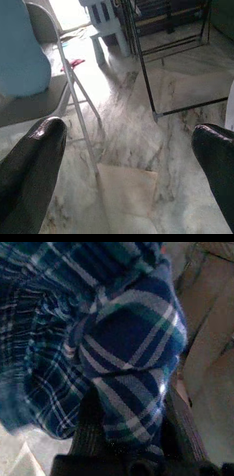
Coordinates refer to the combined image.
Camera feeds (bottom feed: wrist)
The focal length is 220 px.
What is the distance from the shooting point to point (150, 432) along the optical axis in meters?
0.062

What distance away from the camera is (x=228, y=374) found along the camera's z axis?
0.505m

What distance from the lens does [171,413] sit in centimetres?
7.1

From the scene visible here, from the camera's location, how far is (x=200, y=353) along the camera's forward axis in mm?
647

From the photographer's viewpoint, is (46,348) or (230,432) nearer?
(46,348)

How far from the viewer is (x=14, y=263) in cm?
7.4

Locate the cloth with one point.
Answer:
(95, 336)

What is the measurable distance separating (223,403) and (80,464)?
52.9 centimetres

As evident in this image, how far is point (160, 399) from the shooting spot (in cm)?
6.1

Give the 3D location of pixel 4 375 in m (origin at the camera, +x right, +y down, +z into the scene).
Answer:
(-0.072, 0.010, 0.138)

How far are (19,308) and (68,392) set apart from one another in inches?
2.16

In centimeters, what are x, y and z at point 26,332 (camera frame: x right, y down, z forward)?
(-5.4, -1.6, 12.7)

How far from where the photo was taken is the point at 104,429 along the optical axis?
0.064 metres

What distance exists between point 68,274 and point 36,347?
8.2cm

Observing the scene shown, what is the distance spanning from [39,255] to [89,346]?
0.109 feet

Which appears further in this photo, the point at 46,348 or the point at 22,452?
the point at 22,452

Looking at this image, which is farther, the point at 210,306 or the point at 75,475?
the point at 210,306

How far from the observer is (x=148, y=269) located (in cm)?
5.9
